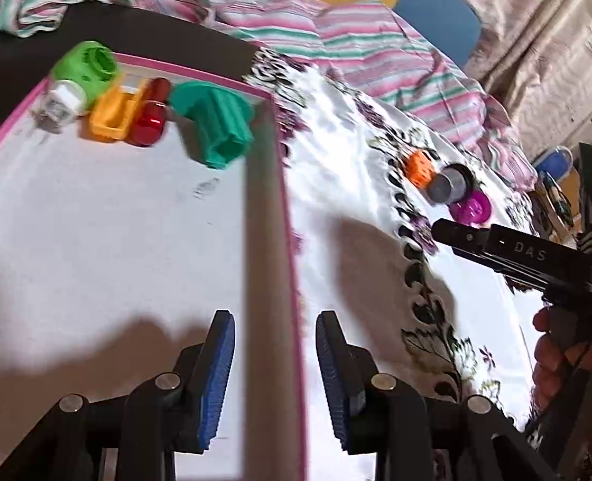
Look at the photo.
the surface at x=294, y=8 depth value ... 22.2 inches
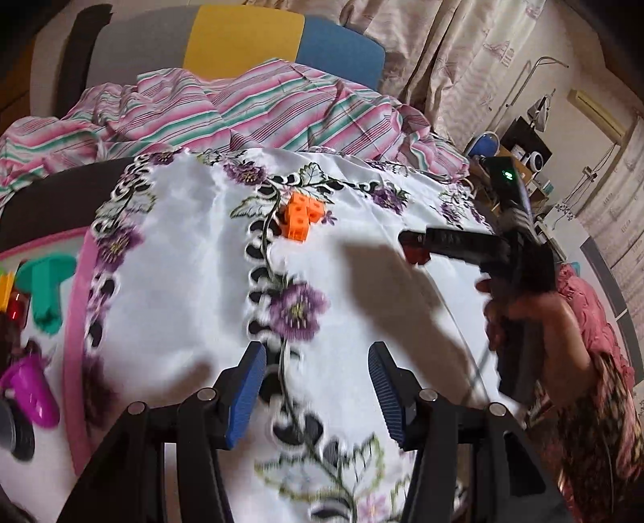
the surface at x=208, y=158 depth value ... 11.7 inches
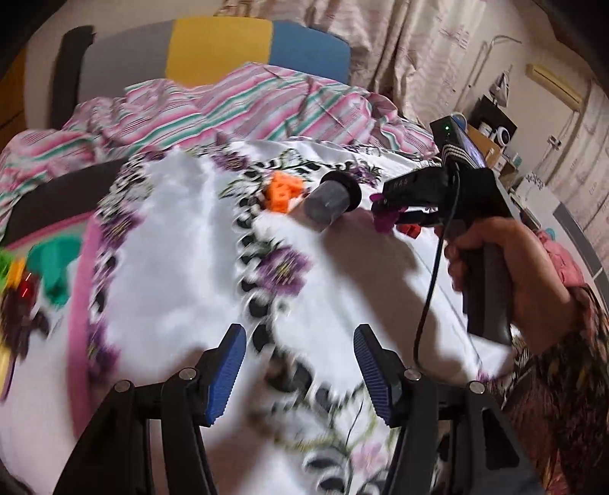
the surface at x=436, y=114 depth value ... 47.5 inches
